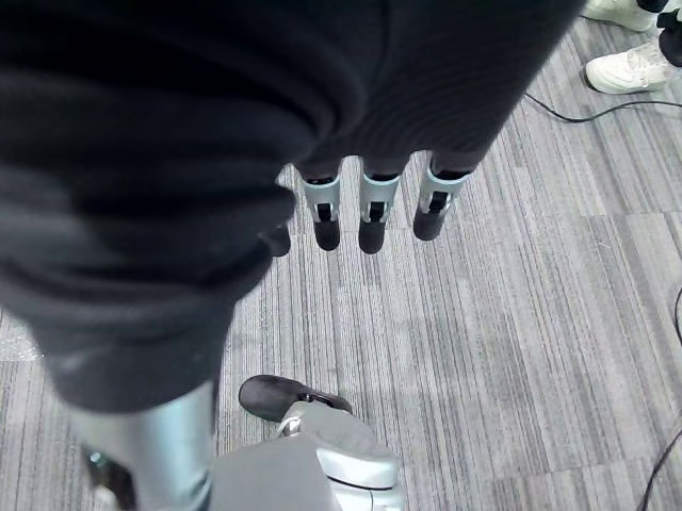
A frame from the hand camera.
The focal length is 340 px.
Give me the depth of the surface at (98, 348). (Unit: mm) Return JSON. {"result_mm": 71}
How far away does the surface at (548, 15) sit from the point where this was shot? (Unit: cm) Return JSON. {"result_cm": 7.8}
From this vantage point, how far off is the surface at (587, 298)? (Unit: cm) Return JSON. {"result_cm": 66.5}
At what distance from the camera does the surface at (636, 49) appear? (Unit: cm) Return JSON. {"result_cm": 79.9}
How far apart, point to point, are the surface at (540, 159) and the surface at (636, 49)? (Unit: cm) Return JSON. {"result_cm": 41.5}
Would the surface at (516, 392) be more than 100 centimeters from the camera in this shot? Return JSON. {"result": false}
